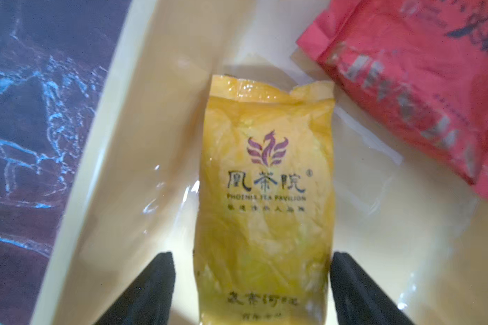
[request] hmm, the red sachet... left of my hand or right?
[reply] right
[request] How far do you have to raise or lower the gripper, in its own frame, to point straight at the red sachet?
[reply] 7.0 cm up
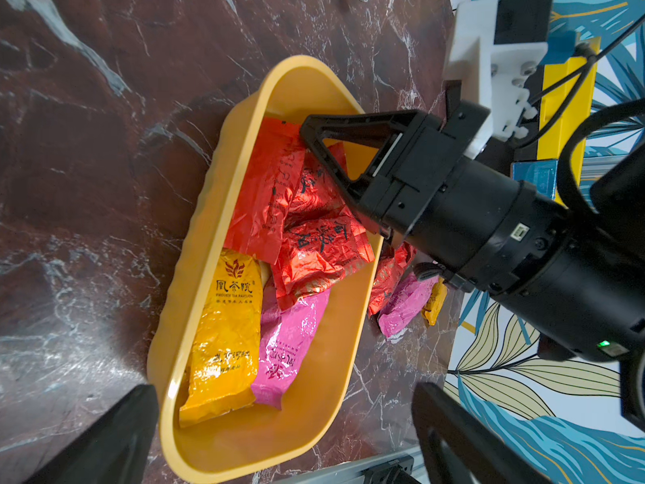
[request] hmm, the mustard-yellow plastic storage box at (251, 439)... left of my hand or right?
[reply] left
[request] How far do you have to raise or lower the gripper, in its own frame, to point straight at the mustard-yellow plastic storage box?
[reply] 11.5 cm down
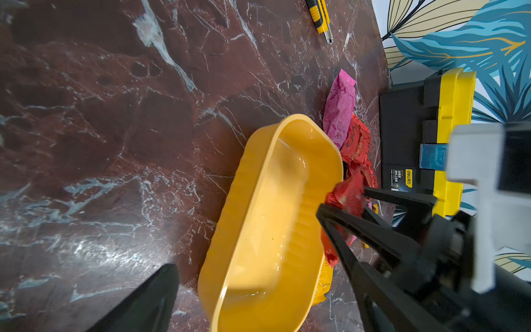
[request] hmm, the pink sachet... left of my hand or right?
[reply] right
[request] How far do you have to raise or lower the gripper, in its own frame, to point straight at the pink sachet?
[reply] 4.1 cm up
